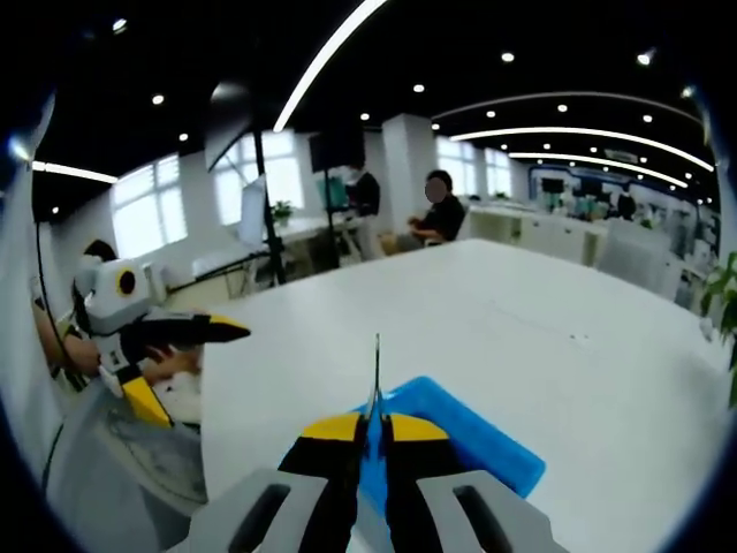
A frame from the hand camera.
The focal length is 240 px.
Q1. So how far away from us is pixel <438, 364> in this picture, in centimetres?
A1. 34.8 centimetres.

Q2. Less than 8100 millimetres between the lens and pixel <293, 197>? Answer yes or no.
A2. Yes.

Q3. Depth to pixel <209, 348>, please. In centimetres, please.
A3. 42.3 centimetres.

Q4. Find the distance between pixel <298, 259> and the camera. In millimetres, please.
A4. 2592 millimetres.

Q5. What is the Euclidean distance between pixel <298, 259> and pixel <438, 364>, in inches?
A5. 97.2 inches.

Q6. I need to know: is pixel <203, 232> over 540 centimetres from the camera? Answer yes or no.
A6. No.

